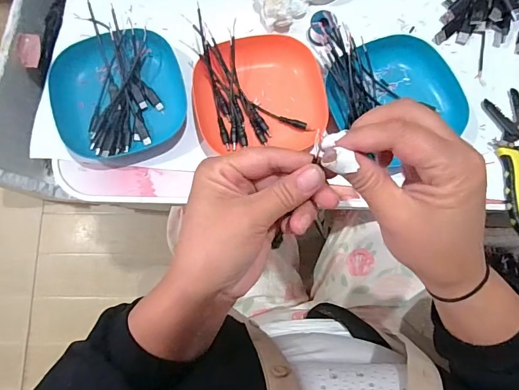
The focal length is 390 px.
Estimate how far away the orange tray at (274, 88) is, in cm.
43.9
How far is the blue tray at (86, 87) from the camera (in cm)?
43.0
